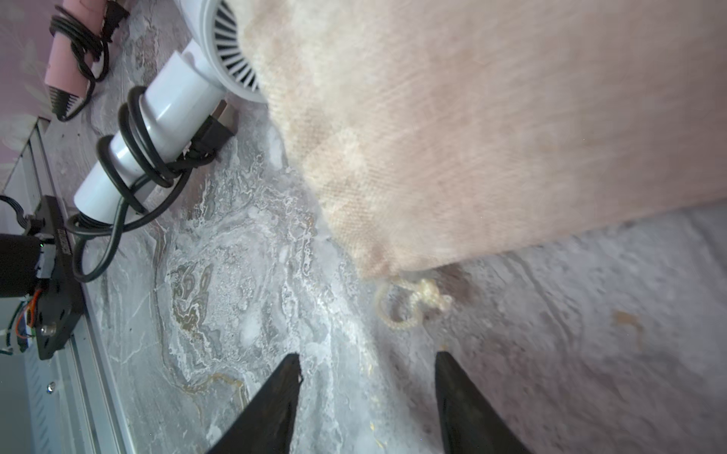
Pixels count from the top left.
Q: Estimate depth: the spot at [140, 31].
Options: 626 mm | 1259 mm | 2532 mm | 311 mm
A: 311 mm
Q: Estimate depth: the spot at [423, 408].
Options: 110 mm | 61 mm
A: 110 mm
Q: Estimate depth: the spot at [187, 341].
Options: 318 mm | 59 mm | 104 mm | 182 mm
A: 182 mm
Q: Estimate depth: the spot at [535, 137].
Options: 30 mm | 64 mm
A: 64 mm
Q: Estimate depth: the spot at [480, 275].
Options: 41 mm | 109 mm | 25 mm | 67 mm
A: 109 mm
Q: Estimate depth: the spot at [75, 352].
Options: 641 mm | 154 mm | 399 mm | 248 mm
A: 248 mm
